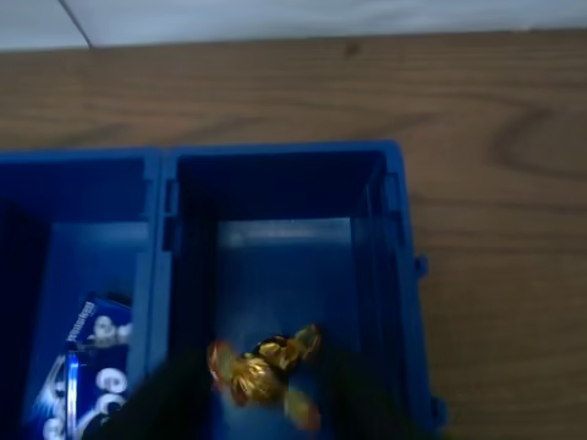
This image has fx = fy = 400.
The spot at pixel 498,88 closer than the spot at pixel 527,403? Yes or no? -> no
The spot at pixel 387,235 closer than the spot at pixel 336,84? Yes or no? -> yes
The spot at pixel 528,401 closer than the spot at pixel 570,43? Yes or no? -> yes
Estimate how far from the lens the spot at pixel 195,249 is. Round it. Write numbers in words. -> nineteen centimetres
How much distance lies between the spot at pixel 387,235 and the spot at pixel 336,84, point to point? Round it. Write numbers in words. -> fifteen centimetres
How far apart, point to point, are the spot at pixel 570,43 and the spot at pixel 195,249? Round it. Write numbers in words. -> twenty-nine centimetres
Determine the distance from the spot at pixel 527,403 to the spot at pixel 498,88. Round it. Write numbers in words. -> twenty centimetres
